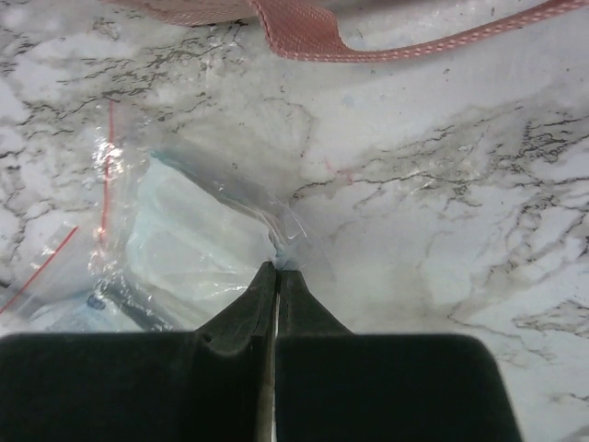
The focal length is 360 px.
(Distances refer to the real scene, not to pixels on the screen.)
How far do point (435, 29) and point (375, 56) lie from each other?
24mm

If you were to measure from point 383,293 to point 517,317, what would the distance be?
0.222 ft

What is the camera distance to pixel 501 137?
0.146m

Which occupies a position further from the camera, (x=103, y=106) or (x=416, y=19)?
(x=103, y=106)

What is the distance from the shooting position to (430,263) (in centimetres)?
17.0

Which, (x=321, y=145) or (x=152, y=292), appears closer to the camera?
(x=321, y=145)

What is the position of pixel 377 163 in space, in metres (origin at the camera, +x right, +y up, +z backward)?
(0.035, 0.025, -0.155)

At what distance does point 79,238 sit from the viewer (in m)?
0.182

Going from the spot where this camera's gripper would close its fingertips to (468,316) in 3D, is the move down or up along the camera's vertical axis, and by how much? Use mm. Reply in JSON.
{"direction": "down", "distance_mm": 27}

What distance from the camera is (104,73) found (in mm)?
151

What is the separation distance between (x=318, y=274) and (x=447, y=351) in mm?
146

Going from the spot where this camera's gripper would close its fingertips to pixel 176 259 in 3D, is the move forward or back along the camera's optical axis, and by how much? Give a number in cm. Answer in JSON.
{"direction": "forward", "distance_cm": 2.6}

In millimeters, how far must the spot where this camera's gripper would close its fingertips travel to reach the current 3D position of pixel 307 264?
29

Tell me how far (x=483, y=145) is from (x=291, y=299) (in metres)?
0.106

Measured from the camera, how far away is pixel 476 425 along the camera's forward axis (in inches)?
1.13

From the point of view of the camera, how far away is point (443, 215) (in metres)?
0.161

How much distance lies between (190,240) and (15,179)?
92 millimetres

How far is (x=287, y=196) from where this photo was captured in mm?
163

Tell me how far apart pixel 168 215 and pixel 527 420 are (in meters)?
0.225

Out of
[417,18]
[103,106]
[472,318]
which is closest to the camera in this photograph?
[417,18]

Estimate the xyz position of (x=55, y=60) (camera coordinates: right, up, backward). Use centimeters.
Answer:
(-10.2, 6.8, -15.0)

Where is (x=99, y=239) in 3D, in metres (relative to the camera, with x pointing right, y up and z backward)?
(-0.099, -0.009, -0.181)

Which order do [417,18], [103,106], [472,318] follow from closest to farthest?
[417,18], [103,106], [472,318]

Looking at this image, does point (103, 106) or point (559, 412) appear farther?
point (559, 412)

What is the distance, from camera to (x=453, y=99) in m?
0.142

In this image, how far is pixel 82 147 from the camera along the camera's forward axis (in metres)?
0.164

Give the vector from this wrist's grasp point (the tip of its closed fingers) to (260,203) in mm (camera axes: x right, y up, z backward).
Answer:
(-10, 28, -15)
